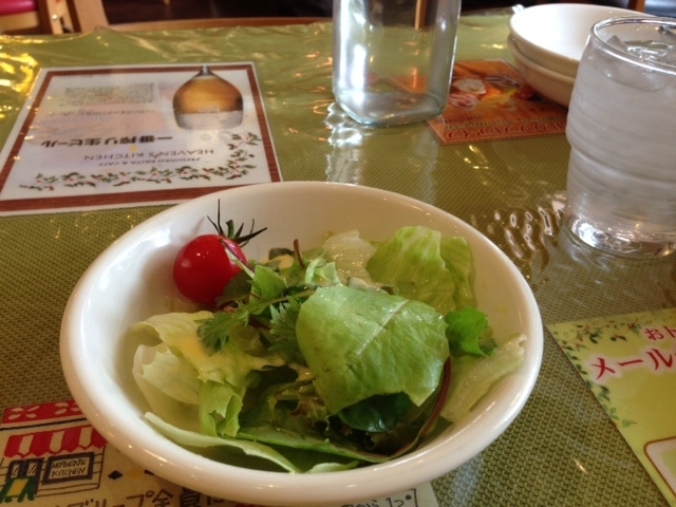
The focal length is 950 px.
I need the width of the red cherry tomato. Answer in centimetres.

~2.6 centimetres.

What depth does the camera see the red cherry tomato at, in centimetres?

~33.3 centimetres.

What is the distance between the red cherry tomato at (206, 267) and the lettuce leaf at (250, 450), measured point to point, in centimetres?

~7.8 centimetres.

